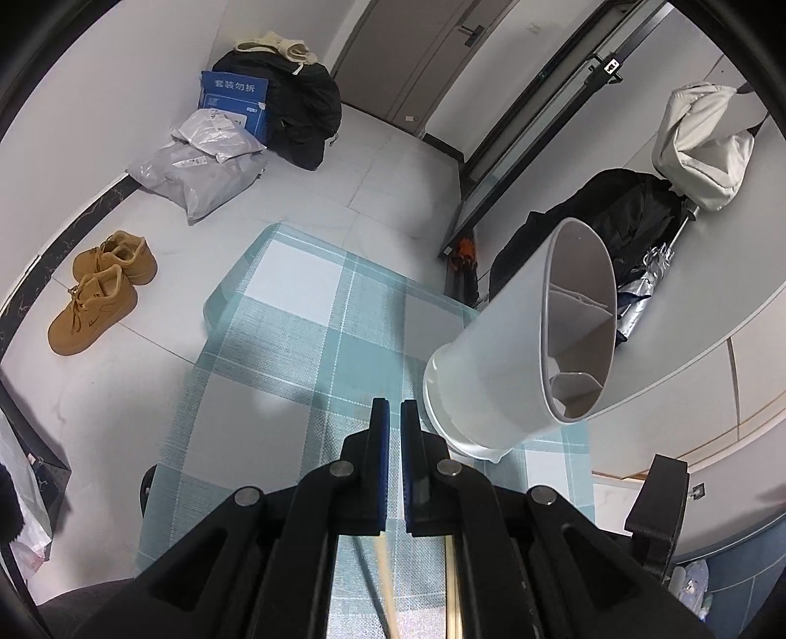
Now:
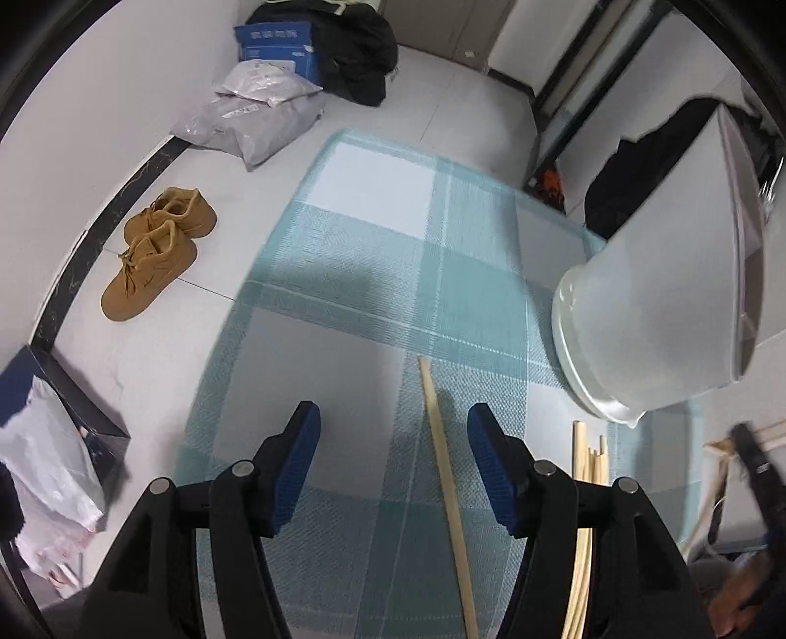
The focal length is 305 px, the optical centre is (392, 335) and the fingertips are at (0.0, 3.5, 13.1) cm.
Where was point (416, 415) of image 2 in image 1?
[317, 453]
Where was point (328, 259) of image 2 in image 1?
[257, 339]
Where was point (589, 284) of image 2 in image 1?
[448, 360]
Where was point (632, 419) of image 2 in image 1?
[494, 456]
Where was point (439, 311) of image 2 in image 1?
[335, 380]
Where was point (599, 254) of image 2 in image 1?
[459, 337]
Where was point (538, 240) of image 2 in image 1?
[422, 322]
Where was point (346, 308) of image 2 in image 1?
[269, 376]
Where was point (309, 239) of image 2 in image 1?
[245, 323]
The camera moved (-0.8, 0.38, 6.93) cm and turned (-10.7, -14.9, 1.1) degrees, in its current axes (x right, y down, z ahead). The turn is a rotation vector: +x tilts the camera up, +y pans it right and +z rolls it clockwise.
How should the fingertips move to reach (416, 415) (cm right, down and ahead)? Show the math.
Match in image 1: (317, 453)
Lens distortion: too large to triangulate
Depth: about 13.4 cm
Right of the camera = (x - centre x) * depth / focal length = (416 - 392) * 13.4 / 305 = 1.1 cm
Down from the camera = (y - centre y) * depth / focal length = (415 - 335) * 13.4 / 305 = 3.5 cm
Offset = (right, down, depth) - fingertips = (1.1, 3.5, 13.4) - (0.0, 3.5, 13.1) = (1.1, 0.0, 0.3) cm
Would the fingertips close on that exact spot? yes
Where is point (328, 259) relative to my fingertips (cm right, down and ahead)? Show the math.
Match in image 1: (257, 339)
Lens distortion: too large to triangulate
Depth: about 15.1 cm
Right of the camera: about -3.3 cm
Down from the camera: about -3.9 cm
Offset = (right, down, depth) - fingertips = (-3.3, -3.9, 15.1) - (0.0, 3.5, 13.1) = (-3.3, -7.4, 2.0) cm
Would the fingertips close on that exact spot? no
